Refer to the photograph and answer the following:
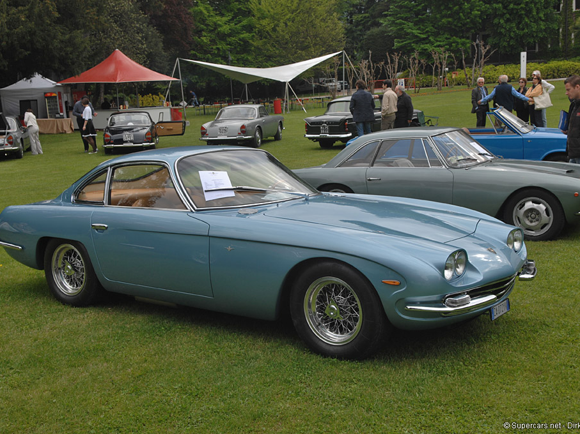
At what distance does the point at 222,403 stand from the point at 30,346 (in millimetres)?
1874

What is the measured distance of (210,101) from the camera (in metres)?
60.3

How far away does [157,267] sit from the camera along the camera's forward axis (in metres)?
4.71

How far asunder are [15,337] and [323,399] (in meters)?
2.70

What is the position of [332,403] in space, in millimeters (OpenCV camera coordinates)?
(246, 1091, 3489)

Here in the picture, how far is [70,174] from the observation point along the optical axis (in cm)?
1590

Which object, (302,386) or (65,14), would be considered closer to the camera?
(302,386)

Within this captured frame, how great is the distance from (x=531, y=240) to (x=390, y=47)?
61.2 m

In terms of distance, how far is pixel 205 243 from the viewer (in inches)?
175

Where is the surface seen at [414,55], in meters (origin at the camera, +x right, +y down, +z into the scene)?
(11.53, -14.99, 55.27)

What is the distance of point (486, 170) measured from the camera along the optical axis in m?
7.31

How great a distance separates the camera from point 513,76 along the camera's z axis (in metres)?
44.6

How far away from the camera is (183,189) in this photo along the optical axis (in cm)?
487

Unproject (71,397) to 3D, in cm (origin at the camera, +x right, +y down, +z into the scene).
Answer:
(-136, 112, 372)

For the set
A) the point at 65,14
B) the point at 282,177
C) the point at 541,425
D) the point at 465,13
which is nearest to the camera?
the point at 541,425

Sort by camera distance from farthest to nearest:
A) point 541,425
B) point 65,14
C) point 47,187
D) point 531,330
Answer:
point 65,14, point 47,187, point 531,330, point 541,425

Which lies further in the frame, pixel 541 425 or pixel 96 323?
pixel 96 323

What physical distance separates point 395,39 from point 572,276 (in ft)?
192

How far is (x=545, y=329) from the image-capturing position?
14.4ft

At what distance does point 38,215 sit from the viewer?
5560mm

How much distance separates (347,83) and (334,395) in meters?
59.4

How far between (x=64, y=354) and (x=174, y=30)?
52.3 meters

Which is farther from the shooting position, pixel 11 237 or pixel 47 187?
pixel 47 187
